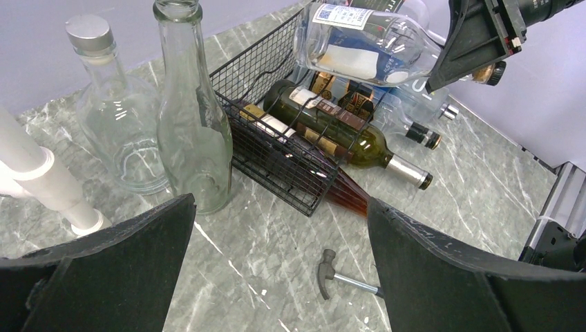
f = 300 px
Query: Would a robot be mistaken if it reported that the wine bottle at column 366, row 48 appears right of the squat capped flask in the camera image?
Result: no
Query: Would it be wrong to deny that the squat capped flask is to the left of the wine bottle at column 366, row 48, from the camera's perspective?
Result: yes
